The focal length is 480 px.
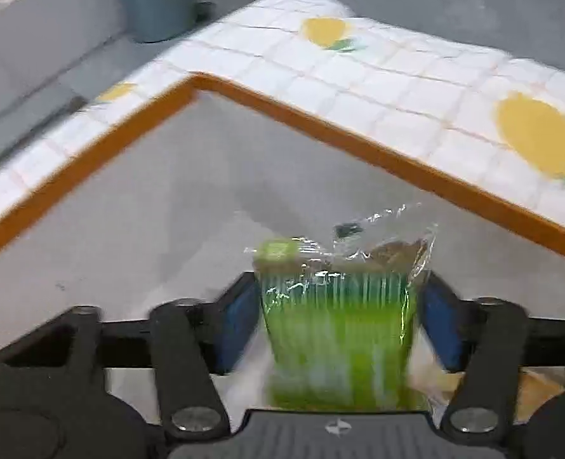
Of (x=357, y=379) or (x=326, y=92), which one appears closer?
(x=357, y=379)

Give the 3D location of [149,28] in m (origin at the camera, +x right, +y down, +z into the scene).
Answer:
(-0.414, -0.587, 1.299)

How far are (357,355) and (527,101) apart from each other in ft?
0.92

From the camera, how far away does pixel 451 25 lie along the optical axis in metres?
1.19

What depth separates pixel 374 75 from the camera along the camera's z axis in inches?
14.14

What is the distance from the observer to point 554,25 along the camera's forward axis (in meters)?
1.16

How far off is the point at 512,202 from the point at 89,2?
1390 millimetres

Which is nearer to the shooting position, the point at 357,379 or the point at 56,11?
the point at 357,379

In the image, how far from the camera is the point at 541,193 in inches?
10.15

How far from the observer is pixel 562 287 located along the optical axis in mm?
216

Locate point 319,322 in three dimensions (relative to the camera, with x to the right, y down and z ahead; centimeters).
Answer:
(1.0, 2.6, 13.1)

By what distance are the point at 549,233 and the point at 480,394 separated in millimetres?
198

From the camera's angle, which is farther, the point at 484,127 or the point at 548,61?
the point at 548,61

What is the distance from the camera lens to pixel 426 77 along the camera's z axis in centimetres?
34.6

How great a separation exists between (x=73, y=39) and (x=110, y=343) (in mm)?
1447

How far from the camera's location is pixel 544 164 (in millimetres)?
272

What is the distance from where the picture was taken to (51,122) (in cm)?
114.4
